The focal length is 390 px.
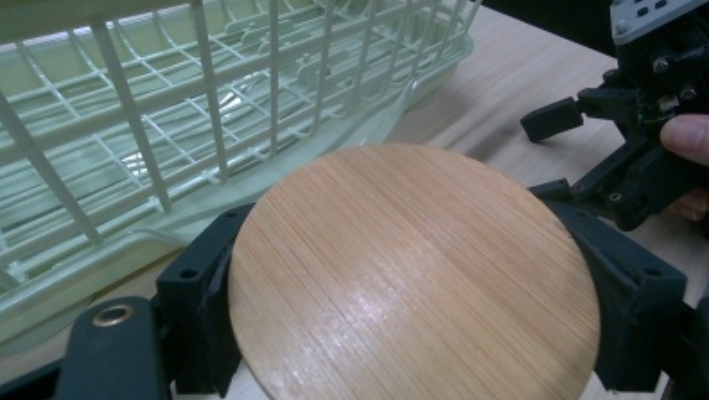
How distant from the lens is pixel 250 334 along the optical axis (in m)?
0.06

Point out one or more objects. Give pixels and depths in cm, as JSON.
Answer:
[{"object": "disc", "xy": [413, 282], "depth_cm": 6.9}]

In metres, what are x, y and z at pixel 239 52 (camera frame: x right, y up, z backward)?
(-0.093, 0.119, -0.317)

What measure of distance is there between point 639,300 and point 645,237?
235mm

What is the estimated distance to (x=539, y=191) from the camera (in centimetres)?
22.4

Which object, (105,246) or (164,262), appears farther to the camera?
(164,262)

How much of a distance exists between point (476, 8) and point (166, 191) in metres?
0.26

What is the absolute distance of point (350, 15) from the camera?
37.7 centimetres

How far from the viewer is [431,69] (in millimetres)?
277

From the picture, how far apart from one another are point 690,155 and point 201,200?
0.25 m

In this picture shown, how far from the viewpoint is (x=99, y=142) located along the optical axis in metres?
0.24

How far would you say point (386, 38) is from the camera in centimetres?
34.7

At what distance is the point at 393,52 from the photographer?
242 mm

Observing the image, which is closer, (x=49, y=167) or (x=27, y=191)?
(x=49, y=167)

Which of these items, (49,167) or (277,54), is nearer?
(49,167)

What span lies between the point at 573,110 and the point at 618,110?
0.115ft

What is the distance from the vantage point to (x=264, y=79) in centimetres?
31.0

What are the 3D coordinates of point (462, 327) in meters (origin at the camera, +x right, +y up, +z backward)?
(0.018, -0.021, -0.063)
